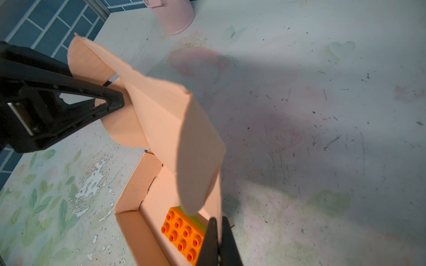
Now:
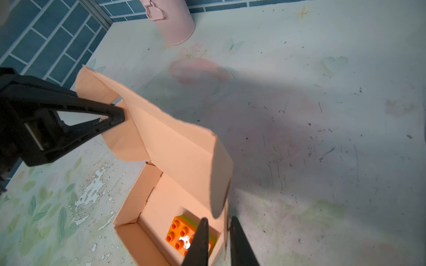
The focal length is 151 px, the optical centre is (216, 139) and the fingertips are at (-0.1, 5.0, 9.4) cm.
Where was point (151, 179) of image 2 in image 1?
[152, 169]
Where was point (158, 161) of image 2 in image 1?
[155, 149]
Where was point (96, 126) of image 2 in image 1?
[93, 110]
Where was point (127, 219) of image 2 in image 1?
[128, 207]
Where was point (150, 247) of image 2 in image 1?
[149, 237]
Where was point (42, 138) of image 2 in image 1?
[31, 122]
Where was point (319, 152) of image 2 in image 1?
[323, 141]
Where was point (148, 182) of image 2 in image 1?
[149, 172]
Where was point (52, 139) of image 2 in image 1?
[43, 123]
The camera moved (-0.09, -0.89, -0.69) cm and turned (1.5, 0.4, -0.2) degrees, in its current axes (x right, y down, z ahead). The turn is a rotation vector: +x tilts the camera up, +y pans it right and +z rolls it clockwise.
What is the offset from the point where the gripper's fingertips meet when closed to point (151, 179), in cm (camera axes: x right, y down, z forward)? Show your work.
Match in image 1: (152, 169)
Lens distortion: small
With the camera's turn undone = (152, 169) rotated by (-1.5, -0.4, 0.2) degrees = (150, 173)
Disparity in y = 173 - 179 = -6 px, too small to triangulate
Depth by eye ≈ 25.4 cm
Right of the camera ≈ -11.0 cm
Down from the camera ≈ 6.4 cm
Offset = (right, down, depth) - fingertips = (-11.0, 6.4, 25.4) - (-0.1, 5.0, 9.4) = (-10.9, 1.4, 16.0) cm
Between the fingers? no
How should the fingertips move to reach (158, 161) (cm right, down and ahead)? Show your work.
Match in image 1: (155, 149)
Lens distortion: small
With the camera's turn undone = (155, 149) rotated by (-1.5, -0.4, 0.2) degrees = (154, 153)
Disparity in y = 153 - 161 = -8 px, too small to triangulate
Depth by eye ≈ 19.6 cm
Right of the camera ≈ -7.6 cm
Down from the camera ≈ 2.7 cm
Offset = (right, down, depth) - fingertips = (-7.6, 2.7, 19.6) - (-0.1, 5.0, 9.4) = (-7.5, -2.3, 10.2) cm
Between the fingers? no
